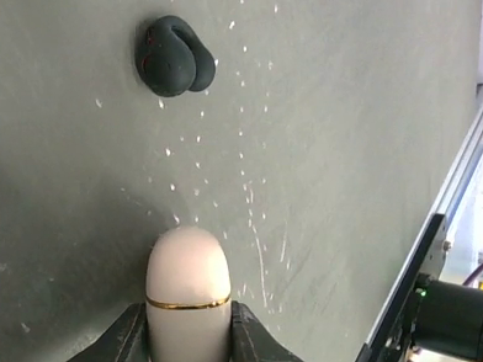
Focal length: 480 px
sideways move needed to align with the black earbud located at 174,63? Use cm.
left: 0.4 cm
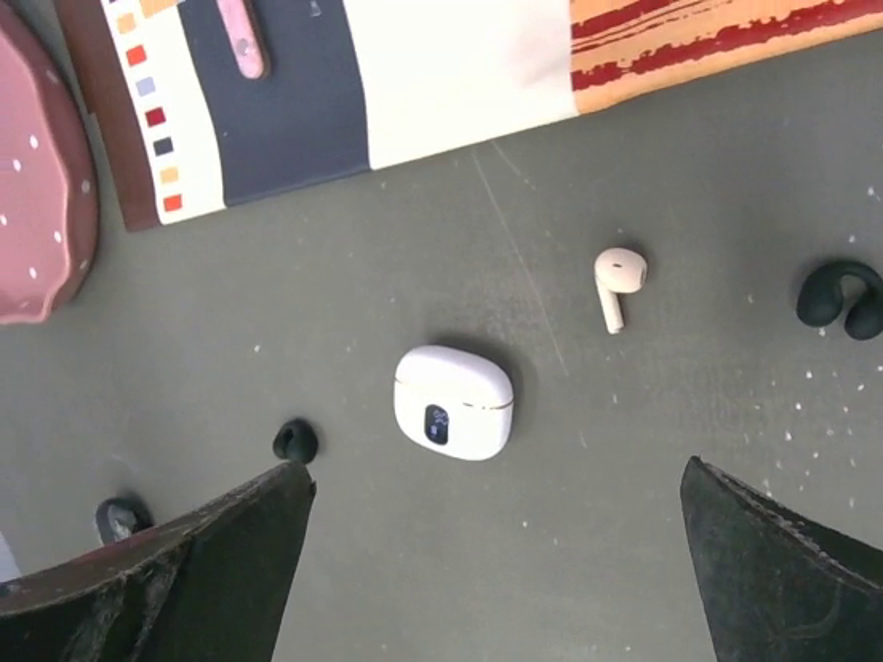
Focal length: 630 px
sideways move needed to align with the tiny black earbud located at 296,443? Use cm.
left: 10.8 cm
